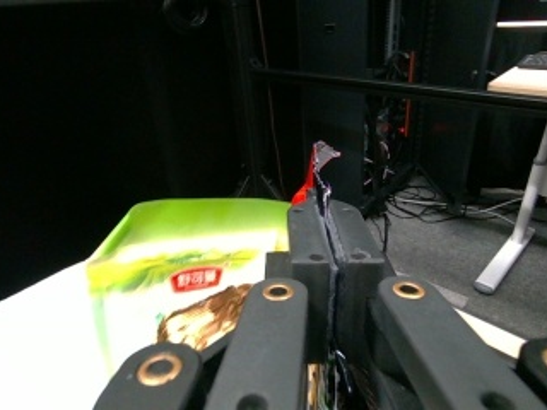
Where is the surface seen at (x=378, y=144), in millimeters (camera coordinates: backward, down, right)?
(-1773, -293, 509)

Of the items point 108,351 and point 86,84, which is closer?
point 108,351

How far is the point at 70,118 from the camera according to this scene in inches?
44.38

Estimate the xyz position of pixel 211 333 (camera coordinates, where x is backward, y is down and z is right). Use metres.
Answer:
(-0.200, 0.069, -0.033)

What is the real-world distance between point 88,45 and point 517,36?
64.38 inches

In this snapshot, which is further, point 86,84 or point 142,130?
point 142,130

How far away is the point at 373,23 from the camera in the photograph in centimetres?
145.7

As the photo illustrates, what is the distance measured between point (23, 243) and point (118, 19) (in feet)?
2.41

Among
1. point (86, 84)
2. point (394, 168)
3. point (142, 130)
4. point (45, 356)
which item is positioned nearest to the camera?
point (45, 356)

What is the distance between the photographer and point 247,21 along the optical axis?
1.33m

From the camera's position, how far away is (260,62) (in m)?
1.44

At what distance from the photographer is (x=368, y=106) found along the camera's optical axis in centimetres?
167.8

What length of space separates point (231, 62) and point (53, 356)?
1.21m

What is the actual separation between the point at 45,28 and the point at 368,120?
123.7cm

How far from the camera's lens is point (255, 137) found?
1509 millimetres

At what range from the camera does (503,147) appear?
5.881 ft

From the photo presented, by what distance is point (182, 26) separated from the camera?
4.210 feet

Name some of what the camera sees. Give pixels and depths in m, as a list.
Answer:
- green pouch (183,274): 0.285 m
